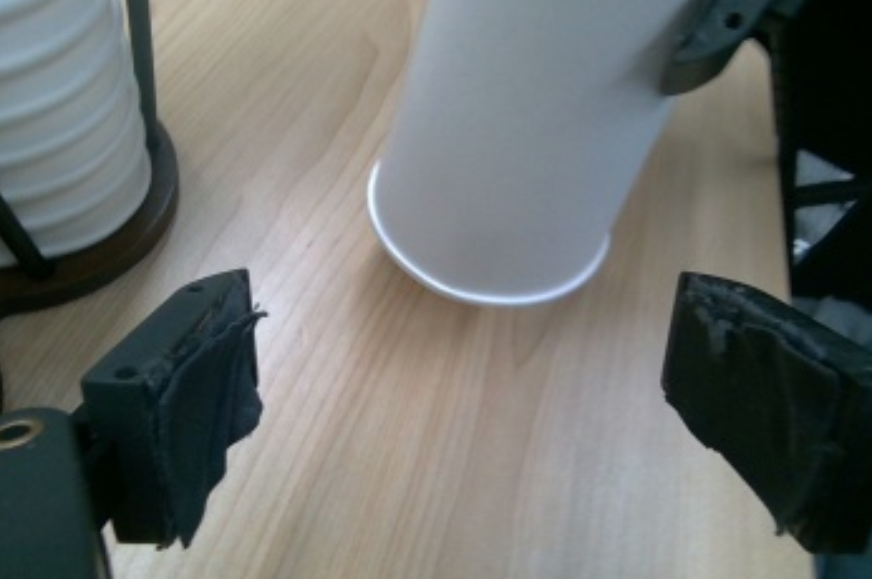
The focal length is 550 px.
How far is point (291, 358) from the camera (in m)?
0.192
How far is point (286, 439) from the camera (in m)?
0.178
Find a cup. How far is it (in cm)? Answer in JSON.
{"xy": [533, 106], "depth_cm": 15.1}
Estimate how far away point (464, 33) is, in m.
0.149
